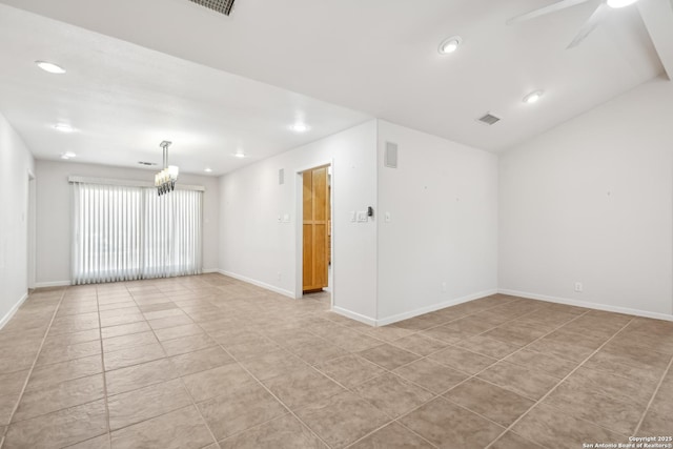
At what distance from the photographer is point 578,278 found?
487 centimetres

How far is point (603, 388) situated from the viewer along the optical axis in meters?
2.38

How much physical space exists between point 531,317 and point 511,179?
101 inches

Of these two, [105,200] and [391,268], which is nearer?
[391,268]

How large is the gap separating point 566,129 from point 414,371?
15.4 feet

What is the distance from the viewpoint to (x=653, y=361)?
286cm

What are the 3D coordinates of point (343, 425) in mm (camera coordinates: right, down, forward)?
(43, 1251, 1939)

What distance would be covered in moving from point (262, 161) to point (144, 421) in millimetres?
5128

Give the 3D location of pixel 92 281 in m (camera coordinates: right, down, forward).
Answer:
(-5.31, 1.23, 6.77)

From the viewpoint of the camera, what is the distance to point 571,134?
194 inches

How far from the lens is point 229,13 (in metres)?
2.17

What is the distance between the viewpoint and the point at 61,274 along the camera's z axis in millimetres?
6535

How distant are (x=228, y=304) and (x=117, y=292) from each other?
2525mm

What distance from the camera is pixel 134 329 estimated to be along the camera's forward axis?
3713 mm

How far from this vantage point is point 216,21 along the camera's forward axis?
2.24m

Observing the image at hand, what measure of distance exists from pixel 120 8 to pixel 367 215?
2.93 m

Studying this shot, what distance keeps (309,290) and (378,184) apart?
273cm

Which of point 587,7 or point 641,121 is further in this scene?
point 641,121

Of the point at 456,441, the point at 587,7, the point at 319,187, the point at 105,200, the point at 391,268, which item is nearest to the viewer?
the point at 456,441

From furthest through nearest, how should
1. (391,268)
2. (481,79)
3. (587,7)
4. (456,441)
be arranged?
(391,268) > (481,79) > (587,7) > (456,441)

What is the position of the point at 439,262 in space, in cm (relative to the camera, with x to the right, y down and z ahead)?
(154, 57, 468)

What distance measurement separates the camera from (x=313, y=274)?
574 centimetres

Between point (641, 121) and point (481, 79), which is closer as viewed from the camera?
point (481, 79)
